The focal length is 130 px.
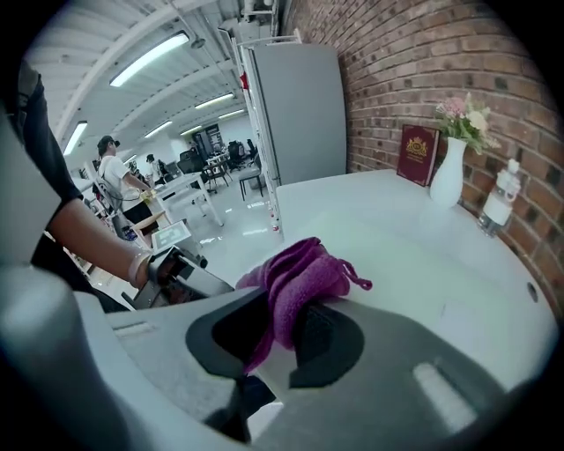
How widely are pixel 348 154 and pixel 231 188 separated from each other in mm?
2837

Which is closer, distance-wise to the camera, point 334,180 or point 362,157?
point 334,180

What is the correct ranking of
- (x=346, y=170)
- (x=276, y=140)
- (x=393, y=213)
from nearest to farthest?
(x=393, y=213) < (x=276, y=140) < (x=346, y=170)

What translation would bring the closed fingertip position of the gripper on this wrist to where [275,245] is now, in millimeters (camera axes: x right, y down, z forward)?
(-9, 207, 1287)

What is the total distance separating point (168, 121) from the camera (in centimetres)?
309.7

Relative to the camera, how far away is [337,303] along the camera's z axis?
0.073m

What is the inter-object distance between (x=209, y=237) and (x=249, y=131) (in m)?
3.775

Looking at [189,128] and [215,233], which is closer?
[215,233]

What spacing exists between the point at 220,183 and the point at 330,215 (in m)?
3.976

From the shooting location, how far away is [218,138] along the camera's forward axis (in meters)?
3.821

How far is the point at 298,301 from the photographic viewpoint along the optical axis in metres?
0.079

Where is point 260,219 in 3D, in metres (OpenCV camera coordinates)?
(-0.227, -0.015, 1.821)

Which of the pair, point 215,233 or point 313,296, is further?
point 215,233

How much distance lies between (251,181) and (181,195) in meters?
1.433

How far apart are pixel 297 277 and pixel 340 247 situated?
190mm

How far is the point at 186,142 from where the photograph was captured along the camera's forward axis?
12.018ft

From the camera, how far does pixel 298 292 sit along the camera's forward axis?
3.19 inches

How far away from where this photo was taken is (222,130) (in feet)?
12.163

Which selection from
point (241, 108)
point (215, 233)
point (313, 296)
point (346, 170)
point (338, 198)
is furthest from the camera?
point (241, 108)

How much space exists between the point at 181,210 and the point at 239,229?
1.950 metres

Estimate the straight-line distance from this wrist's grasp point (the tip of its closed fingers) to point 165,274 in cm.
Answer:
16.3

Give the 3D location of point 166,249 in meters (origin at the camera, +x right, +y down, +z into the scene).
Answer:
(-0.166, 0.044, 0.166)

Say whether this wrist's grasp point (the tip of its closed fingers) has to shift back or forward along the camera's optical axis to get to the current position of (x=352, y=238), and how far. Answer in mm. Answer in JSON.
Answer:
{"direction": "forward", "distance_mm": 148}

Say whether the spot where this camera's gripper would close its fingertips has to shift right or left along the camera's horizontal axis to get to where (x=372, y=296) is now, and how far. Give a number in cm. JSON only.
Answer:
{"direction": "right", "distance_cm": 14.7}

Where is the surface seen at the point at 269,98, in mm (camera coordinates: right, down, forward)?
(-43, -692, 594)

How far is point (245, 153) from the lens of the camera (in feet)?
13.340

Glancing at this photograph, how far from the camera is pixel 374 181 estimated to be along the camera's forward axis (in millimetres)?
455
